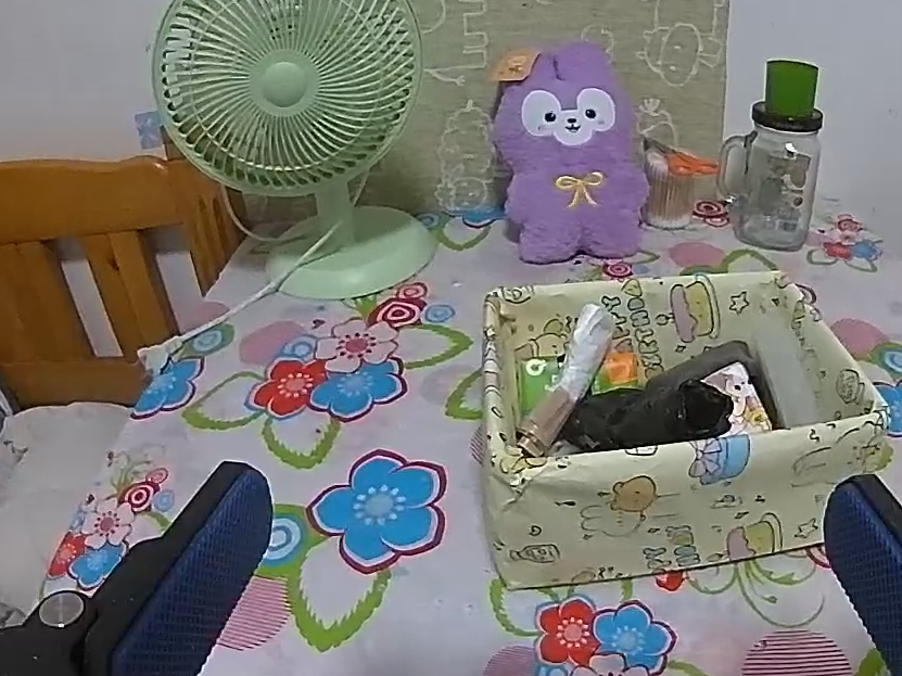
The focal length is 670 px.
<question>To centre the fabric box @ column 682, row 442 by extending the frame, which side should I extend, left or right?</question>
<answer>Right</answer>
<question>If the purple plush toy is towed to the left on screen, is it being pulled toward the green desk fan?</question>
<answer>Yes</answer>
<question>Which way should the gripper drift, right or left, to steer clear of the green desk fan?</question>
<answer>Right</answer>
